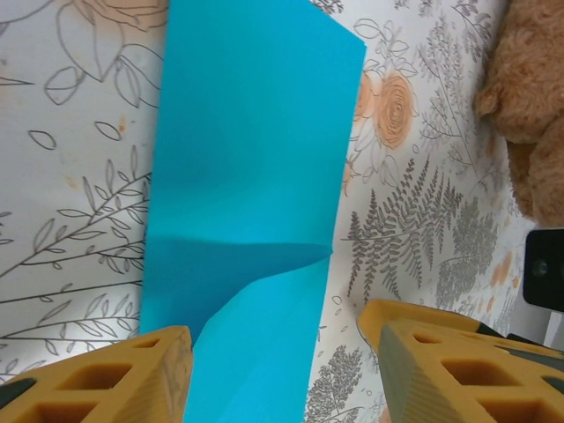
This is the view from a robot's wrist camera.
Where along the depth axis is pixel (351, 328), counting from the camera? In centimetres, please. Approx. 20.5 centimetres.
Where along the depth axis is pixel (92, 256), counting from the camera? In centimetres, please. Approx. 9.9 centimetres.
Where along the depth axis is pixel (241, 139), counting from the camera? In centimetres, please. Approx. 12.4 centimetres.
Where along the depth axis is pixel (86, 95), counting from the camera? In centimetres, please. Approx. 9.0 centimetres.
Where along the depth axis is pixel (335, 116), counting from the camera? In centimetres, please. Approx. 15.6 centimetres.
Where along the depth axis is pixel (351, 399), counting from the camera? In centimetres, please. Approx. 22.3 centimetres.
